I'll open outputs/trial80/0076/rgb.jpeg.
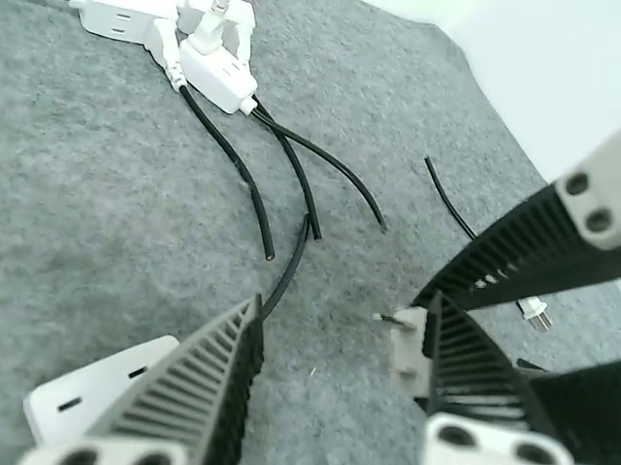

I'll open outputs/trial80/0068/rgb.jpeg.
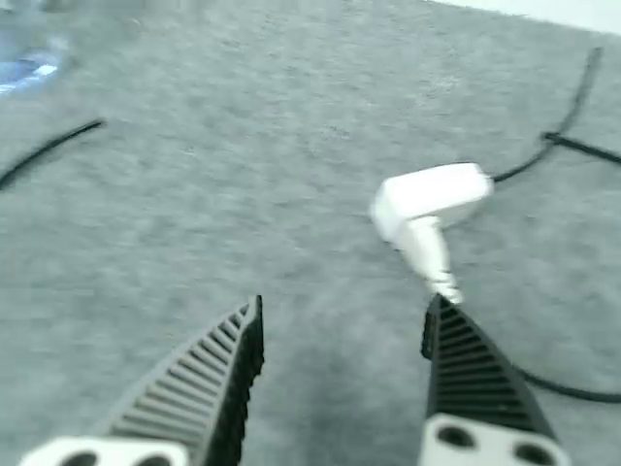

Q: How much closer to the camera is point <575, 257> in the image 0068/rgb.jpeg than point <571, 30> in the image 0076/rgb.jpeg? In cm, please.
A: 36.6cm
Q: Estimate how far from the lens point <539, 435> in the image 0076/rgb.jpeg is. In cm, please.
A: Around 7.4cm
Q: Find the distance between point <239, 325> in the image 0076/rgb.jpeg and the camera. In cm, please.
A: Around 10.9cm
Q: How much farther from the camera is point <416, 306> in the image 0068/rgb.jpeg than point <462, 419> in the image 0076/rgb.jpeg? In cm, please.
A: 11.6cm
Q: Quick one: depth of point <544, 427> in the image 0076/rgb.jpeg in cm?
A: Around 7.5cm
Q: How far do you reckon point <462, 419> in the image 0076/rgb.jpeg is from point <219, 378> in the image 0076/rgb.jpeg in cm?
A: Around 4.7cm
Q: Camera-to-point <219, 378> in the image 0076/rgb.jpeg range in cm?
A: Around 9.0cm
